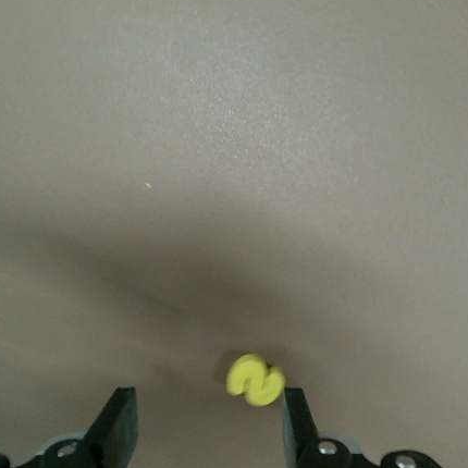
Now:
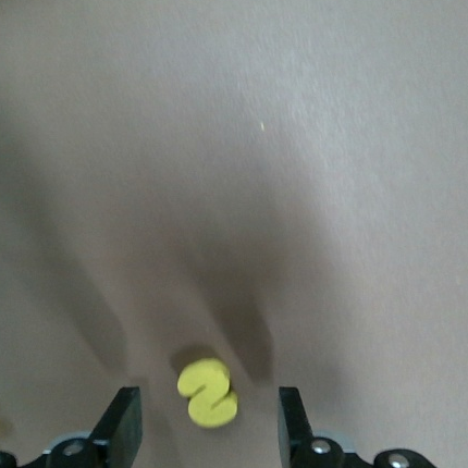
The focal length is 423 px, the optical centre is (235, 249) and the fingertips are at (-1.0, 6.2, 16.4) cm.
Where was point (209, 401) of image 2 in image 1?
[257, 389]
